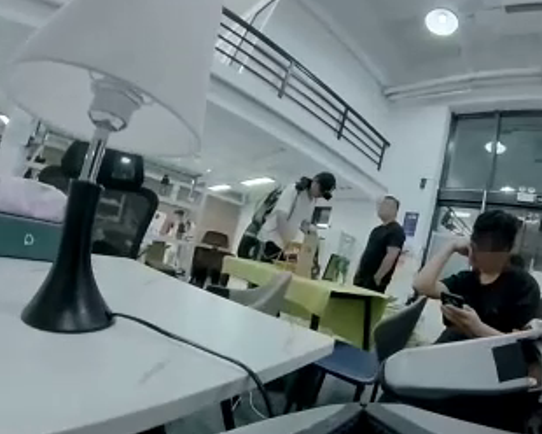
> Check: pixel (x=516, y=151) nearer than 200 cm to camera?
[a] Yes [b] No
[b] No
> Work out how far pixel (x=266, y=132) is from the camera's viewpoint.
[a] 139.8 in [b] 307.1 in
[a] 139.8 in
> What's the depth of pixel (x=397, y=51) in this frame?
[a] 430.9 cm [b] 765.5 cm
[a] 430.9 cm
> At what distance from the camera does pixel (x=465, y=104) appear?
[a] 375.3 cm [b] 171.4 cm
[a] 375.3 cm
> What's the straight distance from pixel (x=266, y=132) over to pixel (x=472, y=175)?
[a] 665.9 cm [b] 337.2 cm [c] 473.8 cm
[b] 337.2 cm
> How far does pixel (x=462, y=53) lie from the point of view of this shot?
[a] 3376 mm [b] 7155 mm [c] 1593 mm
[a] 3376 mm
